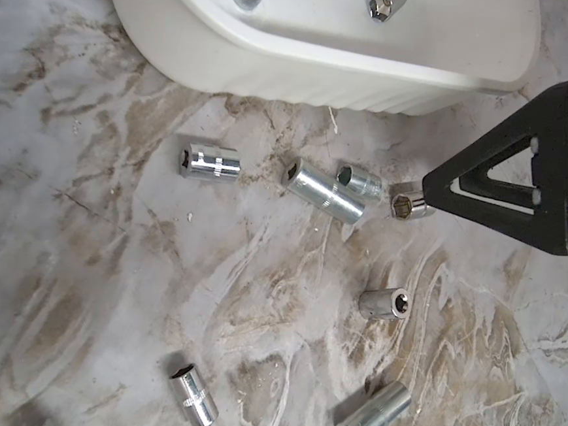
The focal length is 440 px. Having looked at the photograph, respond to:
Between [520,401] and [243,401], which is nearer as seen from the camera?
[243,401]

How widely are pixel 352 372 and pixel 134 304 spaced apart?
13.2cm

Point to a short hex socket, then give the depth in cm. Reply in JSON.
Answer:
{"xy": [406, 204], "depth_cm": 28.3}

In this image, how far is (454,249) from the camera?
0.32 meters

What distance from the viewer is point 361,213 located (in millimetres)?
255

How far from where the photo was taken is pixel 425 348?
0.942 ft

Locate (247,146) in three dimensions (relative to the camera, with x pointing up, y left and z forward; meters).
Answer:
(0.030, 0.020, 0.236)

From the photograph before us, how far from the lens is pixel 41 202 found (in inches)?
6.87

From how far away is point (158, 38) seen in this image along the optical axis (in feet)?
0.61

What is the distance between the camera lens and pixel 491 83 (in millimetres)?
245

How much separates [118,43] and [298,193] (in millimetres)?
107

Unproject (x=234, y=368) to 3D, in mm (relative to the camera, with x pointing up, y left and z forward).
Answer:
(-73, 24, 207)

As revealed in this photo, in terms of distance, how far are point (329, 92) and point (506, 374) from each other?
249 mm

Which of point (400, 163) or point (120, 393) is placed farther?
point (400, 163)

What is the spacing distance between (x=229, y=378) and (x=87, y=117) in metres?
0.13

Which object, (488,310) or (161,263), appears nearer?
(161,263)

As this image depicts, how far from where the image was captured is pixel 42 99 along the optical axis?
0.18 m

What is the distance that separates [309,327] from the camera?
23.7cm
